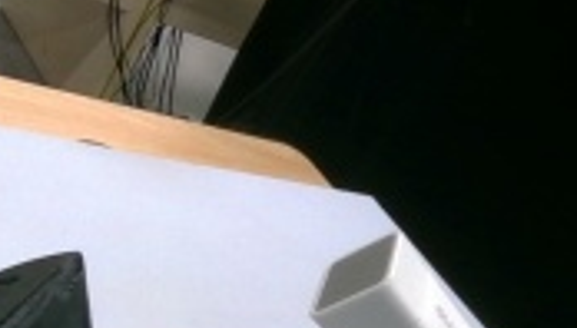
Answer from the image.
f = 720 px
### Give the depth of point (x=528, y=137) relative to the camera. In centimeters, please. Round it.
138 centimeters from the camera.

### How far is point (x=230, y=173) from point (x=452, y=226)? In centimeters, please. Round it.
About 104 centimeters apart.

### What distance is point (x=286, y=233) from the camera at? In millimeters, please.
Approximately 501 millimeters.

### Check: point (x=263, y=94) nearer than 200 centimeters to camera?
Yes.

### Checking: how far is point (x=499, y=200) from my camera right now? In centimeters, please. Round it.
Its depth is about 141 centimeters.

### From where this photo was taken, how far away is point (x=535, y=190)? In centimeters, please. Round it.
Somewhere near 136 centimeters.

